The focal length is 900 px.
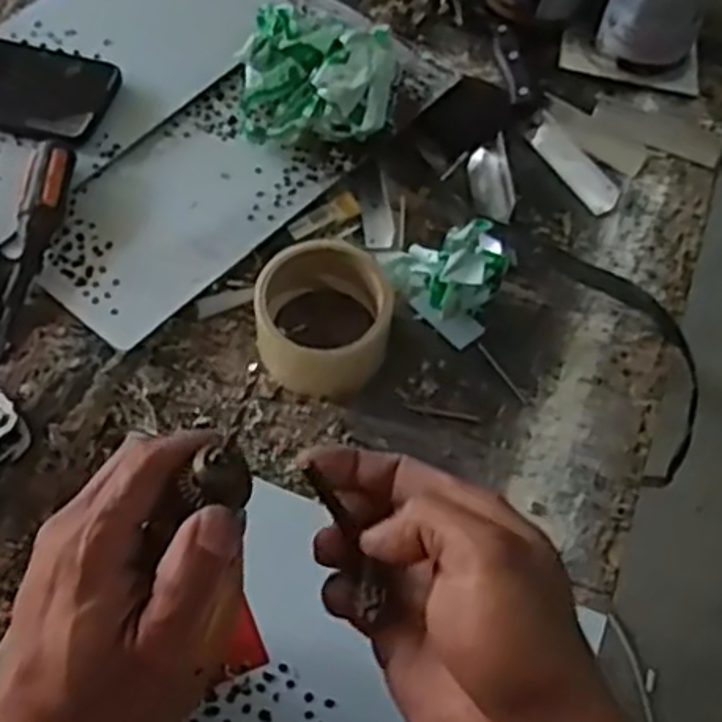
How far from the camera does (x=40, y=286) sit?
59.3cm

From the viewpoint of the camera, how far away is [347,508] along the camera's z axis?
356 mm

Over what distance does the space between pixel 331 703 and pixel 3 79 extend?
50.9 cm

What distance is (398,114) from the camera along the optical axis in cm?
69.0

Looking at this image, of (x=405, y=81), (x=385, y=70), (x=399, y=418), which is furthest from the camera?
(x=405, y=81)

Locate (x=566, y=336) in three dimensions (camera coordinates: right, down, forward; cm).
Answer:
(13.8, -1.6, 61.3)

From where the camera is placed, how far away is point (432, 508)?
322 mm

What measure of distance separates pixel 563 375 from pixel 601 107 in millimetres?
257

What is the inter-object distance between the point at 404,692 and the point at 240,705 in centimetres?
17.2

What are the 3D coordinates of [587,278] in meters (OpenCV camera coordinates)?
(0.157, -0.058, 0.636)

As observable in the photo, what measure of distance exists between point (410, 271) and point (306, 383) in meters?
0.10

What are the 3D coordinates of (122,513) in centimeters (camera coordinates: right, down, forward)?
(-9.0, 5.7, 33.7)

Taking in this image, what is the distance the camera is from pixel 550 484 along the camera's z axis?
55.5cm

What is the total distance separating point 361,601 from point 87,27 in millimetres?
562

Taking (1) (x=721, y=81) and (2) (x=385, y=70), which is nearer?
(2) (x=385, y=70)

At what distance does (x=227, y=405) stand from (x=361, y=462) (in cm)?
22.2

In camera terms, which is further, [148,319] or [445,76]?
[445,76]

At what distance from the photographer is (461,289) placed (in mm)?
567

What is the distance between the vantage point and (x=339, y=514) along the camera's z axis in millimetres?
356

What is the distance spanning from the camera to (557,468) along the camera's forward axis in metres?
0.56

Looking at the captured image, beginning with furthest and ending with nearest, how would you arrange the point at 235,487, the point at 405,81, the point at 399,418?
the point at 405,81, the point at 399,418, the point at 235,487

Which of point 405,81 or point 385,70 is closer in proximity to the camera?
point 385,70

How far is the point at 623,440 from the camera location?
574 mm
